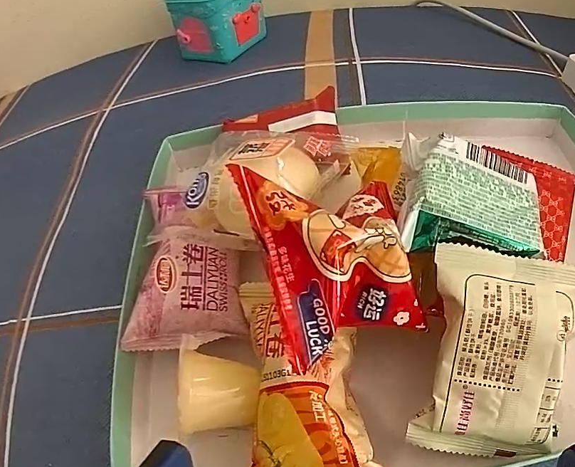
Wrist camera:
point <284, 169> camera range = 195 mm.
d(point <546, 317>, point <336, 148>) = 142 mm.
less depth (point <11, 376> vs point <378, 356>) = Point <378, 356>.
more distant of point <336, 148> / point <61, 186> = Point <61, 186>.
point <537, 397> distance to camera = 140 mm.
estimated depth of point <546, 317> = 142 mm.
